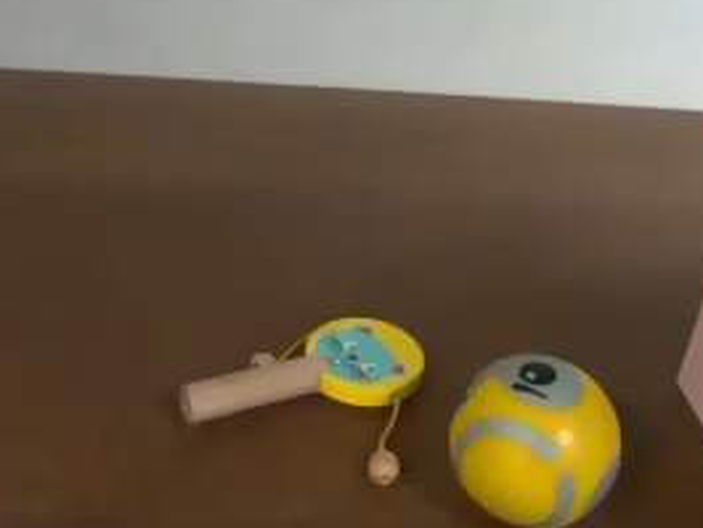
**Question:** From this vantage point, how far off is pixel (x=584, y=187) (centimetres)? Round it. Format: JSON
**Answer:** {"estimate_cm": 51}

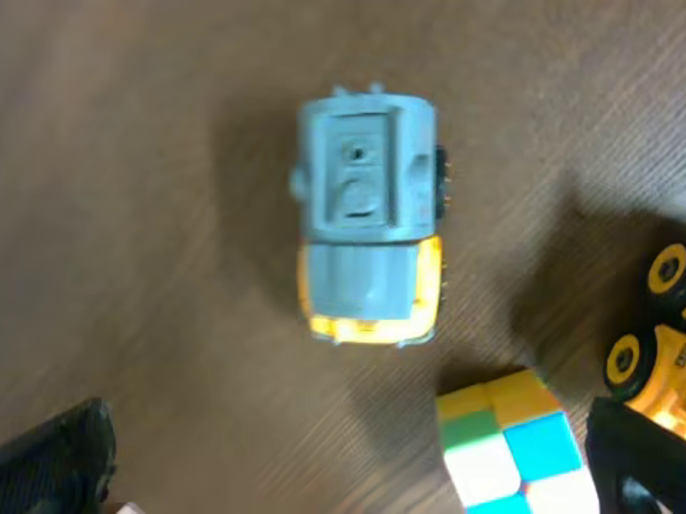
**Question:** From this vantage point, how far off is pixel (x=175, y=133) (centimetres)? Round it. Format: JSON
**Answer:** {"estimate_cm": 24}

